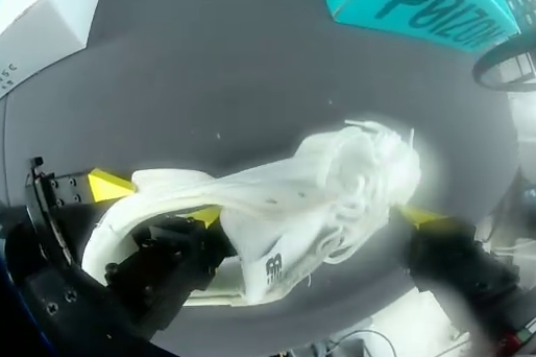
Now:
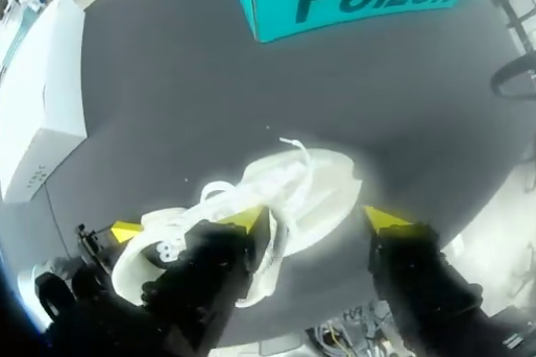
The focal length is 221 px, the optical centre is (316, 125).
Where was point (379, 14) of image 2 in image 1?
[427, 38]
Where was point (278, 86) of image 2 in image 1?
[345, 67]
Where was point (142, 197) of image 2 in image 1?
[139, 148]
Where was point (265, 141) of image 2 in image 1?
[325, 117]
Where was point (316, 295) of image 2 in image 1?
[336, 304]
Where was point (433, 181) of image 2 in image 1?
[448, 195]
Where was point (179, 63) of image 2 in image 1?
[243, 6]
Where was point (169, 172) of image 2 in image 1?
[194, 123]
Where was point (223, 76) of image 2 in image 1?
[292, 38]
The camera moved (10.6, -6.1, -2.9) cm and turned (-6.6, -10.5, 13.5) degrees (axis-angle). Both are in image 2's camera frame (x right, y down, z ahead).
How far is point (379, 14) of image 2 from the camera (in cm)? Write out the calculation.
Match in image 1: (427, 38)
Lens distortion: too large to triangulate
Depth by eye ≈ 30.4 cm
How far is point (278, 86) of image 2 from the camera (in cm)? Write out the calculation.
Match in image 1: (345, 67)
Lens distortion: small
Corrected for the turn = (345, 67) rotated by (6.6, 10.5, -13.5) degrees = (370, 26)
Shift in x = 370 − 278 = 92 px
Pixels from centre = 370 − 316 = 54 px
Depth = (focal length × move right − pixels from centre × move ahead) ÷ shift = (221 × 10.6 − 54 × (-2.9)) ÷ 92 = (2342.6 − (-156.6)) ÷ 92 = 2499.2 ÷ 92 = 27.2 cm
